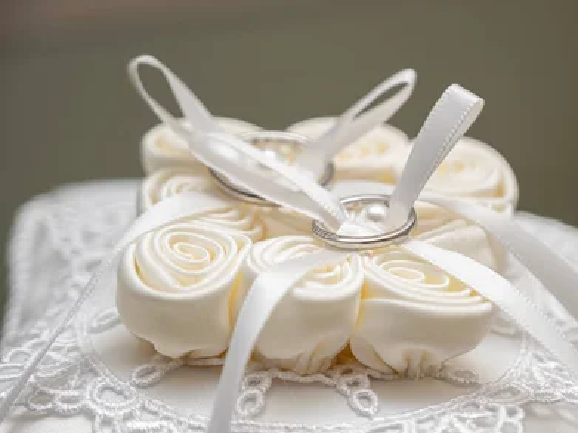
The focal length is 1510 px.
> Please tell me the depth of the wedding ring at column 277, row 151 as seen from the camera. Give it in inches. Just the number.
12.3
> For the log: distance between the wedding ring at column 277, row 151 and the point at column 90, row 368? Give it in inches. Just the number.
2.6
> The point at column 463, row 176 vs the rosette cluster: is the first one farther from the camera? Reply YES or NO.
YES.
> Distance, the rosette cluster at column 330, row 299 to the point at column 163, row 157? Give it in inches. Just the number.
2.6
> So how far away from us is the point at column 163, row 157 in this picture? Give it in inches. Just the number.
11.9
